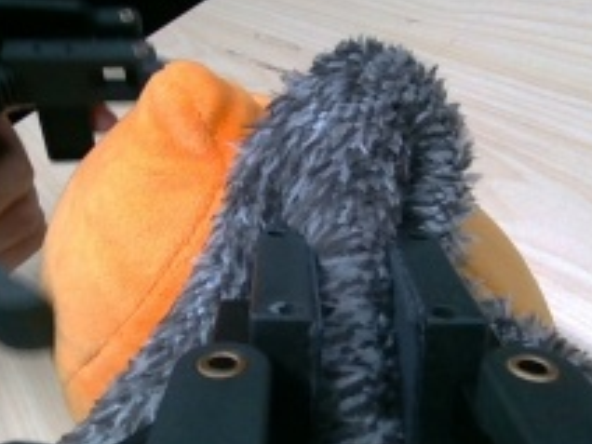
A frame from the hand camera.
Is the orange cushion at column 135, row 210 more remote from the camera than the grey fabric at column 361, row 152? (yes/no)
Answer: Yes
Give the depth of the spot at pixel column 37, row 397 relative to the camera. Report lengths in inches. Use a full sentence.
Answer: The camera is separated from the spot at pixel column 37, row 397 by 10.4 in.
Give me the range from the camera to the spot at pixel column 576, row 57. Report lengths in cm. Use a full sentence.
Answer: The depth of the spot at pixel column 576, row 57 is 31.1 cm.
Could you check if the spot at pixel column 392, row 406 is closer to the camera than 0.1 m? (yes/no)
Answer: Yes
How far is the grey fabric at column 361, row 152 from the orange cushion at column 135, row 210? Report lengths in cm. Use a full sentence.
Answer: distance from the grey fabric at column 361, row 152 to the orange cushion at column 135, row 210 is roughly 7.1 cm
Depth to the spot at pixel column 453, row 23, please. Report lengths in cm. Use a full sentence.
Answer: The spot at pixel column 453, row 23 lies at roughly 37.1 cm from the camera.
